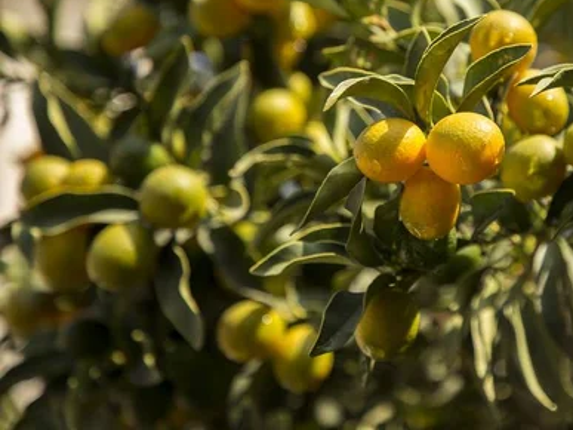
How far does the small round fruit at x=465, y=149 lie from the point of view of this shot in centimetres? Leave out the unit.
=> 52.7
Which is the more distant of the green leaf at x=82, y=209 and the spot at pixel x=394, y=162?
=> green leaf at x=82, y=209
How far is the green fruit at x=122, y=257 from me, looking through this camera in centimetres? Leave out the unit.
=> 62.1
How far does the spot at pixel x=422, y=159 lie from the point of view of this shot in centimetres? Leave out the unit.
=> 54.6
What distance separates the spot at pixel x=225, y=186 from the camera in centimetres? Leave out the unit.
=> 66.0
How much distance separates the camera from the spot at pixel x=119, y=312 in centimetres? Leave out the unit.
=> 65.4
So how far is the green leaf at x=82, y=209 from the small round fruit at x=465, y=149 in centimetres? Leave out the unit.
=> 19.0
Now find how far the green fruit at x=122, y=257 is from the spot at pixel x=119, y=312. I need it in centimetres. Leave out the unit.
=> 4.3
